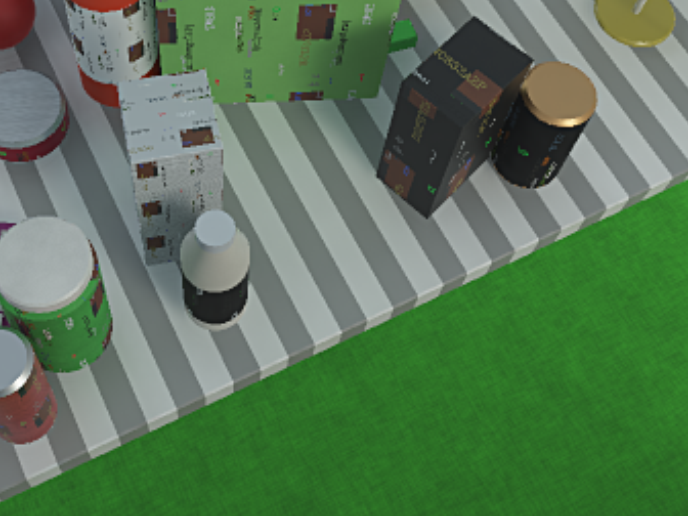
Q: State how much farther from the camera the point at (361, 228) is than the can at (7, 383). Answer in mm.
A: 226 millimetres
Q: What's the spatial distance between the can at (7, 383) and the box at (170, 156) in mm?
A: 195 millimetres
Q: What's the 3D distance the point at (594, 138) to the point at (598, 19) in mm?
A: 141 millimetres
